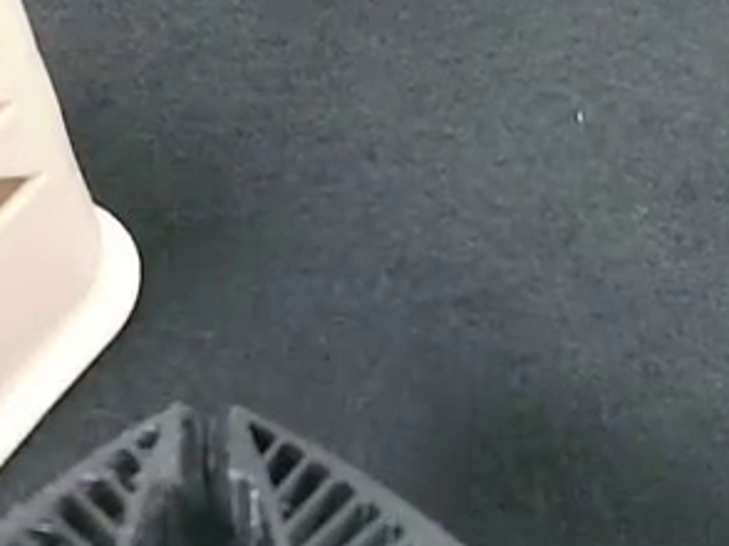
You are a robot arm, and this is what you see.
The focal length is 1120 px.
**Judging from the image, how far is pixel (479, 55) from pixel (50, 28)?
1: 9 cm
2: 18 cm
3: 6 cm
4: 12 cm**
1

**hey which is further back, pixel (172, 58) or pixel (402, 328)
1: pixel (402, 328)
2: pixel (172, 58)**
2

**How far back from the lens is pixel (50, 542)?
1: 11 cm
2: 7 cm
3: 5 cm**
1

